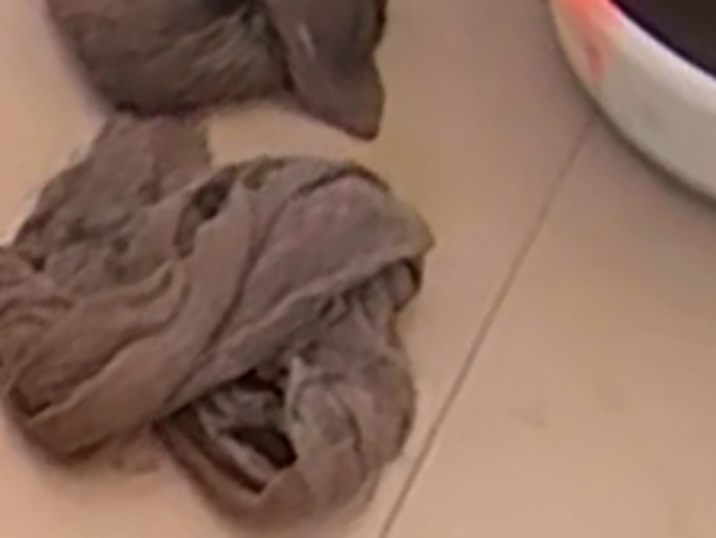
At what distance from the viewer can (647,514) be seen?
74.8cm

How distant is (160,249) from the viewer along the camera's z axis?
76.5cm

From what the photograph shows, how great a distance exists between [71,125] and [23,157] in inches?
1.17

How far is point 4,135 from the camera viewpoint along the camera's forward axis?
834 millimetres

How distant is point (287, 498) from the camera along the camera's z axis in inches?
28.41

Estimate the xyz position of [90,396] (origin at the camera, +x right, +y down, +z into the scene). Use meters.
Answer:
(-0.105, 0.050, 0.738)

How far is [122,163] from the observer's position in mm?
834

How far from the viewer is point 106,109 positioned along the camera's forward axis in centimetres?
84.9

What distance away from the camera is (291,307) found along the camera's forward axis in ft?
2.45

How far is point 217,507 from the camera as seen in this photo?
73.5cm

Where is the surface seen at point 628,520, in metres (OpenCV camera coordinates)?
(0.105, 0.098, 0.747)

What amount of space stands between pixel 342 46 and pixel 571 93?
0.366 feet

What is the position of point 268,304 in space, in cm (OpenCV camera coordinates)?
(-3.6, 1.4, 74.8)

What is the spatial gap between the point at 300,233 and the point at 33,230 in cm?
13.0

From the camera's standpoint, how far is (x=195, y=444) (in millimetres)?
740

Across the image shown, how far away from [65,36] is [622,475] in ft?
1.07

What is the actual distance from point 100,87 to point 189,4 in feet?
0.18

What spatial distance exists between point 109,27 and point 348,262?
193 mm
